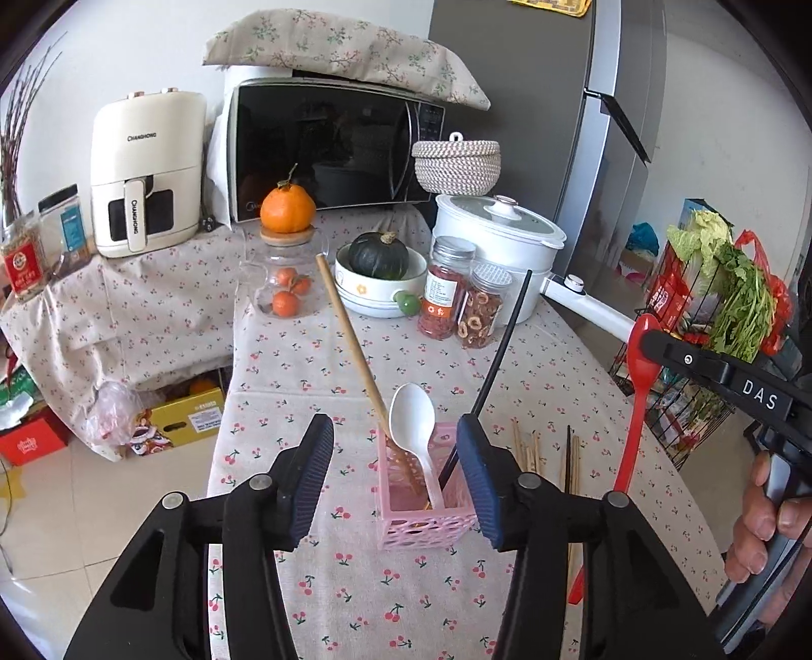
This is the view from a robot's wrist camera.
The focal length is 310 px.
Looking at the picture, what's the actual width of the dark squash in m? I'd estimate 0.096 meters.
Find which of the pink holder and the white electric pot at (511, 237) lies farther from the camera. The white electric pot lies farther out.
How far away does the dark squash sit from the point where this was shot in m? 0.463 meters or so.
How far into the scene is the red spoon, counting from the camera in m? The depth is 0.148 meters.
